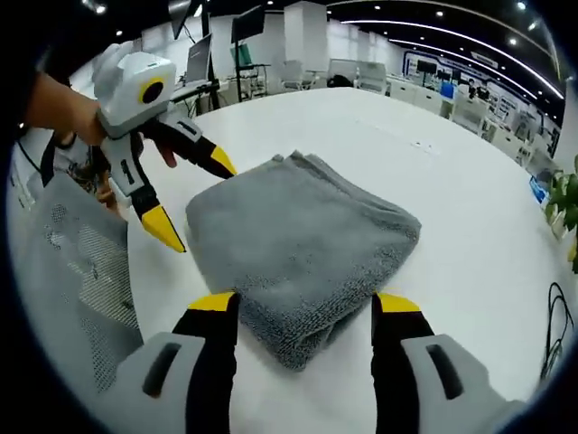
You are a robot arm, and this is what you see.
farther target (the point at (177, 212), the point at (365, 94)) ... the point at (365, 94)
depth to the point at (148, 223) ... 12.9cm
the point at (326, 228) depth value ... 15.9cm
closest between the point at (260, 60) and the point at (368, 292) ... the point at (368, 292)
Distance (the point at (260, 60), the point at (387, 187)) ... 485.0cm
